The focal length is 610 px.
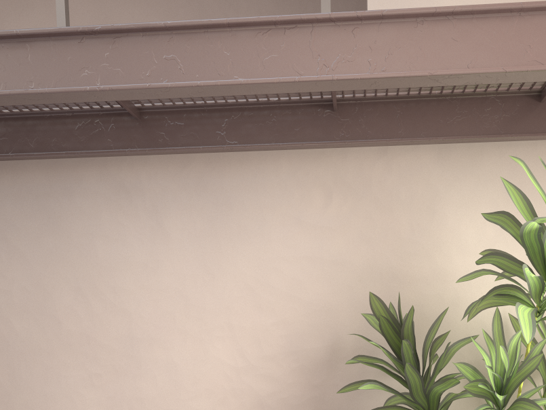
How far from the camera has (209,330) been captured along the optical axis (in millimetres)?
2776

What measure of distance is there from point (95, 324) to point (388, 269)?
1359 mm

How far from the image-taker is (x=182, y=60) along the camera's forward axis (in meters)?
2.24

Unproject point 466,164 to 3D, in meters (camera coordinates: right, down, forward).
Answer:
(0.84, -0.17, 2.76)

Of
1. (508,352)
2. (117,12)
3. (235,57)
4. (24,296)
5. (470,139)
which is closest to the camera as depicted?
(508,352)

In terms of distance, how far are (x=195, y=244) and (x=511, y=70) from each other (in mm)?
1475

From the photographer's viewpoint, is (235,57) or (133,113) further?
(133,113)

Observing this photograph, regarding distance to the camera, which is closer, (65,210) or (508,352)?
(508,352)

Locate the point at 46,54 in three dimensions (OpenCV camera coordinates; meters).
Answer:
(-0.74, -0.47, 2.31)

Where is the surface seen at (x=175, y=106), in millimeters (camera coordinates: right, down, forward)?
(-419, -404, 2935)

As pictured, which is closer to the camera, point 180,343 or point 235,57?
point 235,57

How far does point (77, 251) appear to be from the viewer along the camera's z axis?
293cm

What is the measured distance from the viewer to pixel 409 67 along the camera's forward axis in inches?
84.2

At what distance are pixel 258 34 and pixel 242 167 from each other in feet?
2.52

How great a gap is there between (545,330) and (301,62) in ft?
4.39

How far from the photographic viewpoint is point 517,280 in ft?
8.65

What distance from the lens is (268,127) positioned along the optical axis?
289cm

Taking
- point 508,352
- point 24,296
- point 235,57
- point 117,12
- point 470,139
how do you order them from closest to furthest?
point 508,352 → point 235,57 → point 470,139 → point 24,296 → point 117,12

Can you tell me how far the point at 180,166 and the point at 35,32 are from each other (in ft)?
2.68

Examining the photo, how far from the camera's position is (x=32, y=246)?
296 centimetres

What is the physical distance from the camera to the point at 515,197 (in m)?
2.07

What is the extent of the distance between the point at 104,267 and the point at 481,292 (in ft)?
5.58

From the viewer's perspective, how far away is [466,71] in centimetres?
208
